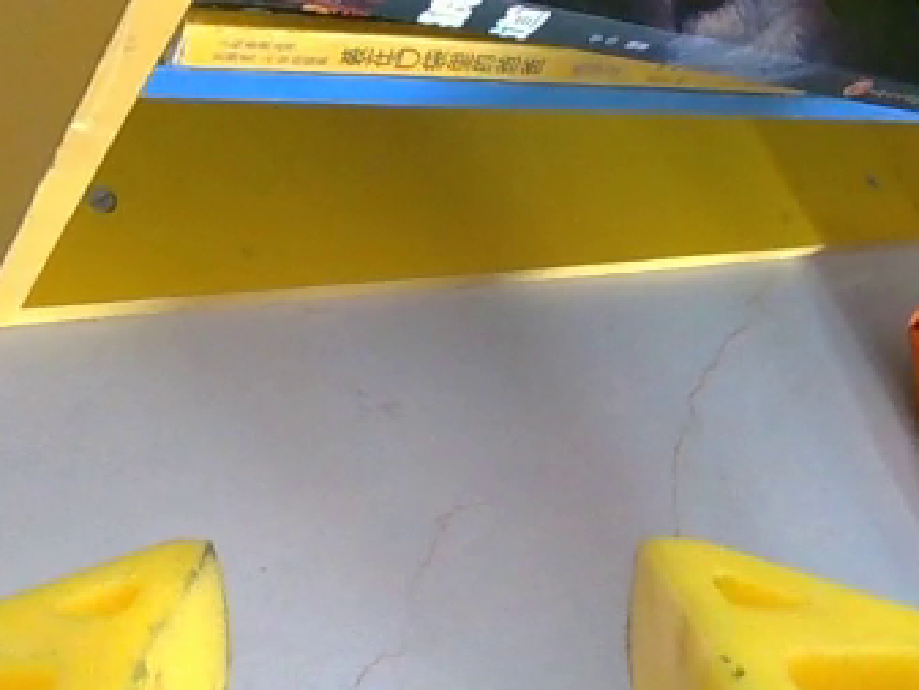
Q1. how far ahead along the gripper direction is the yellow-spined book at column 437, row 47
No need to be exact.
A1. Roughly 17 centimeters

